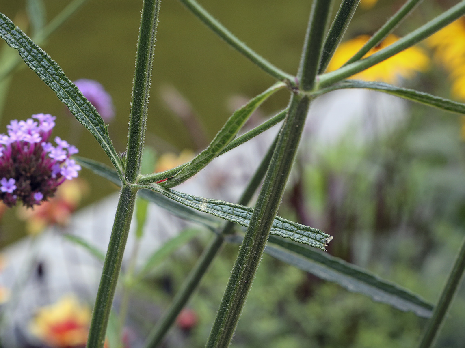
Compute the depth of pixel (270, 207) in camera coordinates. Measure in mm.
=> Around 133 millimeters
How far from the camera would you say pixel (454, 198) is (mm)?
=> Around 555 millimeters
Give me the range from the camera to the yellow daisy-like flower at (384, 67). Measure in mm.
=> Around 535 millimeters
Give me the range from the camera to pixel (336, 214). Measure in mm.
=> Around 555 millimeters
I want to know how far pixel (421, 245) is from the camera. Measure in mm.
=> Around 549 millimeters
